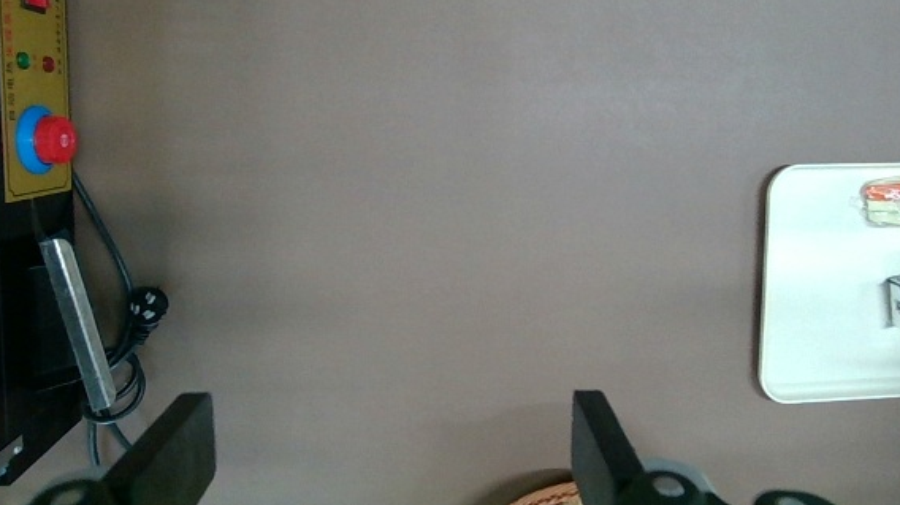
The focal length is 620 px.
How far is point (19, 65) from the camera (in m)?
0.456
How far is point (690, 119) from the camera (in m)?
0.617
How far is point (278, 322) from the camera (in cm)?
59.8
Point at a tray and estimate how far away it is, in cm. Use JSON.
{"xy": [832, 347], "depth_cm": 66.0}
